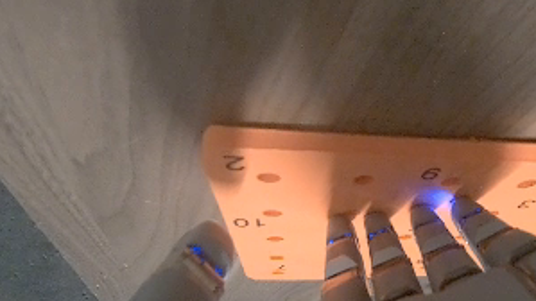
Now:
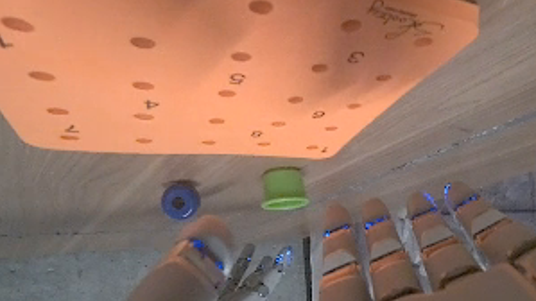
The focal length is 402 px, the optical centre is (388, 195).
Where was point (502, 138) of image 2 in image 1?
out of view
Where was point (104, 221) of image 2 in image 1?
out of view
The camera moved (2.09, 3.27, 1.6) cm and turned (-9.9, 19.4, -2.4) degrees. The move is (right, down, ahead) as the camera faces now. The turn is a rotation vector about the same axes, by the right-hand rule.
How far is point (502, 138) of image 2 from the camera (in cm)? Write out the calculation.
In image 1: out of view, so can't triangulate
Depth by eye ≈ 42.2 cm
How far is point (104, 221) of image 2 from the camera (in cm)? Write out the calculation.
In image 1: out of view, so can't triangulate
Depth by eye ≈ 54.5 cm
